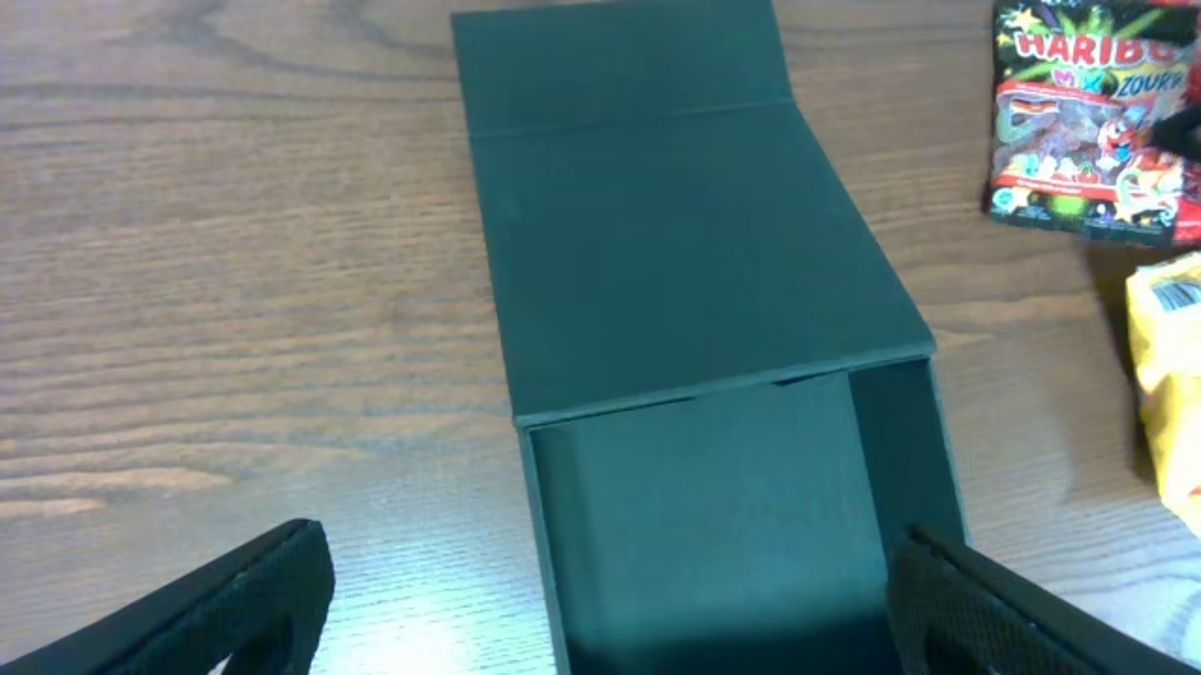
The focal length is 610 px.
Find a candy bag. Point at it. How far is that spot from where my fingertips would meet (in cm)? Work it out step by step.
Where the fingertips would meet: at (598, 553), depth ≈ 9.5 cm
Candy bag: at (1166, 284), depth ≈ 35.7 cm
Forward = object depth - fingertip depth = 35.7 - 9.5 = 26.2 cm
Right of the fingertips ≈ 33.4 cm
Down from the fingertips ≈ -6.6 cm
Straight-line distance = √(forward² + right² + down²) = √(26.2² + 33.4² + (-6.6)²) = 43.0 cm
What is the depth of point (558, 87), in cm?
35.9
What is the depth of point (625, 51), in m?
0.367
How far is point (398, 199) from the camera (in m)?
0.341
